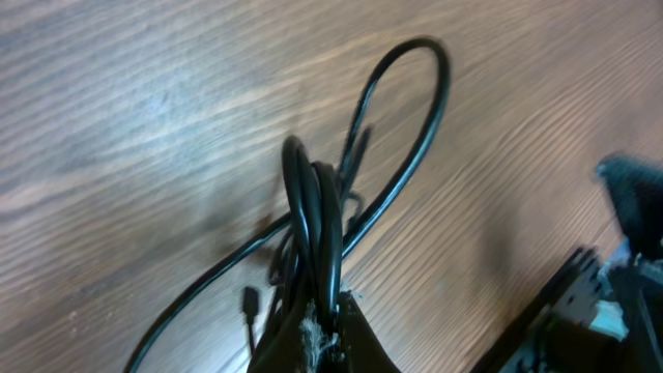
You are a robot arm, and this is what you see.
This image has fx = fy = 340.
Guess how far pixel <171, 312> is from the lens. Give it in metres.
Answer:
0.240 metres.
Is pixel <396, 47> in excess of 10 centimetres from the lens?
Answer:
Yes.
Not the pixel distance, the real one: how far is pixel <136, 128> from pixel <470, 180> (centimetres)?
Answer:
32.4 centimetres.
